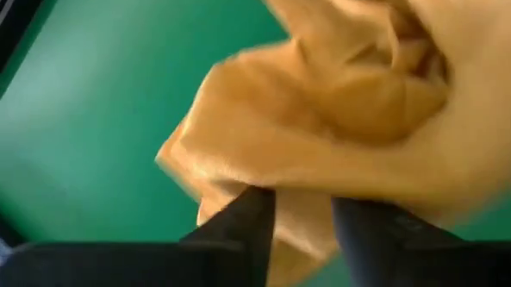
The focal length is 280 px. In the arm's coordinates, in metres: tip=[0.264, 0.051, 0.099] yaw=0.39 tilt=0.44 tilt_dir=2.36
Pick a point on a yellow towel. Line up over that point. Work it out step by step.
Yellow towel: at (338, 111)
Where the gripper would land: (304, 183)
Offset right in the picture ≈ 0.014 m
Offset up in the picture ≈ 0.028 m
Picture right, in the arm's axes = (cos(yaw), sin(yaw)) = (cos(0.39), sin(0.39)) = (0.925, 0.380)
Picture up, in the arm's axes = (-sin(yaw), cos(yaw)) = (-0.380, 0.925)
Move = offset right · picture right + offset up · picture up = 0.014 · (0.925, 0.380) + 0.028 · (-0.380, 0.925) = (0.002, 0.031) m
New position = tip + move = (0.264, 0.051) + (0.002, 0.031) = (0.266, 0.082) m
Distance to move = √(0.002² + 0.031²) = 0.031 m
Lined up before the move (within 0.02 m)? 0.031 ≥ 0.02, so no
